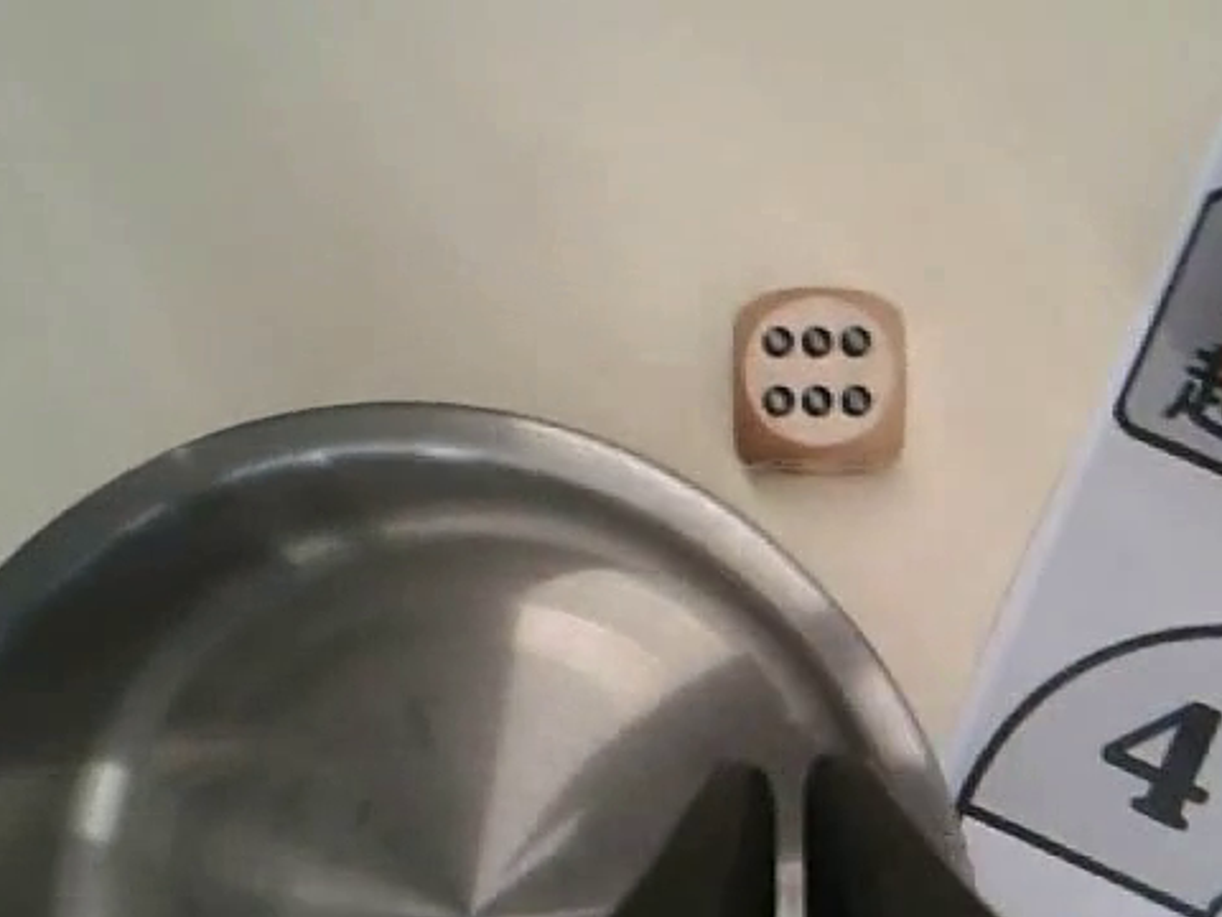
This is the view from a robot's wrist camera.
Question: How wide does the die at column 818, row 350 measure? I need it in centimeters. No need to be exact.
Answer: Approx. 3 cm.

